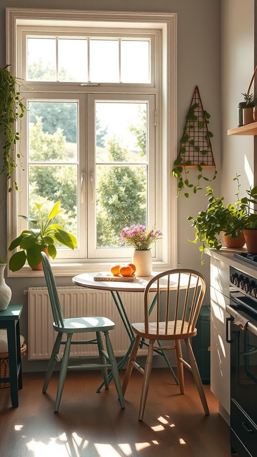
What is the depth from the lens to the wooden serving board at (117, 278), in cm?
337.3
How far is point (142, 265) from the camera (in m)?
3.557
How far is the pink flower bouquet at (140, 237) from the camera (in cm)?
355.1
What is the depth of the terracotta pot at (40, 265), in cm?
391.6
